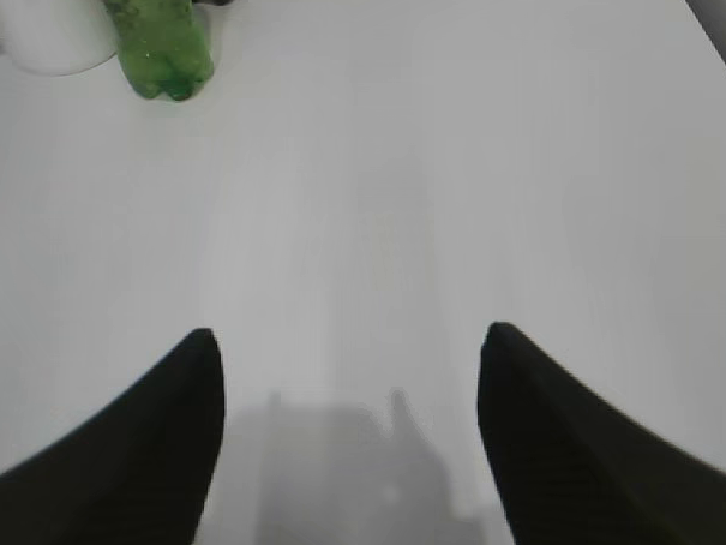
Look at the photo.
depth from camera for the surface at (663,529)
(in centimeters)
Answer: 6.3
By what amount is the surface at (259,95) deeper than the surface at (408,192)? (in centimeters)
Answer: 5.3
Estimate how far from the lens the surface at (101,505) is. (in centimeters)
Answer: 6.9
Which one's nearer, the surface at (441,35) or the surface at (492,253)?
Answer: surface at (492,253)
